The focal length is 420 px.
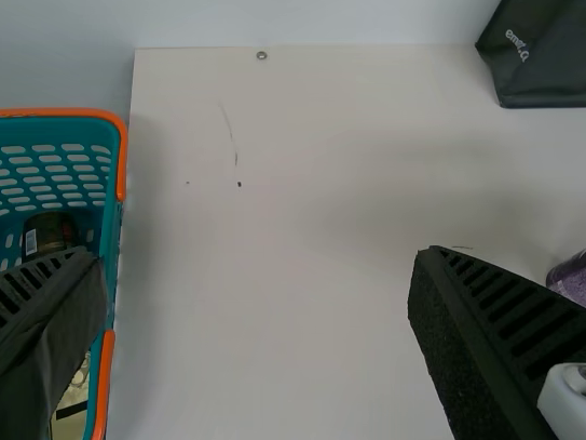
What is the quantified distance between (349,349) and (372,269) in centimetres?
8.8

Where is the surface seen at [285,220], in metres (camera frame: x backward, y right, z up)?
(-0.464, -0.008, 0.000)

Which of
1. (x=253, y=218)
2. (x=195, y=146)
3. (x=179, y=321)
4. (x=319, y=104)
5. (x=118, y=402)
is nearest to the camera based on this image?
(x=118, y=402)

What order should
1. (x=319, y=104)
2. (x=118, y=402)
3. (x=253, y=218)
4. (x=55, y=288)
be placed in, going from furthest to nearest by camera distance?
(x=319, y=104) > (x=253, y=218) > (x=118, y=402) > (x=55, y=288)

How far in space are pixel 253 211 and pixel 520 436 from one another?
41.2 centimetres

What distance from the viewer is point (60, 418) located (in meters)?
0.43

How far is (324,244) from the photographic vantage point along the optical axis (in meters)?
0.45

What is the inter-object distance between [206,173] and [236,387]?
0.770 feet

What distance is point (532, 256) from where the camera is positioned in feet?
1.54

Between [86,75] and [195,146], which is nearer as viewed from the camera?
[195,146]

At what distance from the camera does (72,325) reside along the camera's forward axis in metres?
0.09

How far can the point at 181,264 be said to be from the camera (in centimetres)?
43.0

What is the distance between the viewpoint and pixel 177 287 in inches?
16.49

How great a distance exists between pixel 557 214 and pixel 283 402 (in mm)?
383

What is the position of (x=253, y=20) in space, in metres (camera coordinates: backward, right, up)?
(-0.549, -0.052, 0.261)

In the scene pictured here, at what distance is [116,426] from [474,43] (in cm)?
66.7

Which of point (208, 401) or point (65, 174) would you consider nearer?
point (208, 401)

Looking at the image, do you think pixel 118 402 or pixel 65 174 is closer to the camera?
pixel 118 402

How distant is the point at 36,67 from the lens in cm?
56.5

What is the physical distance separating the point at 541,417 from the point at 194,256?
1.297 ft

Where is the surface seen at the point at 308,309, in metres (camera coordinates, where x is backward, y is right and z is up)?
(-0.420, 0.015, -0.089)

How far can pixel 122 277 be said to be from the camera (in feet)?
1.38

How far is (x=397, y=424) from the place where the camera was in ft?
1.24
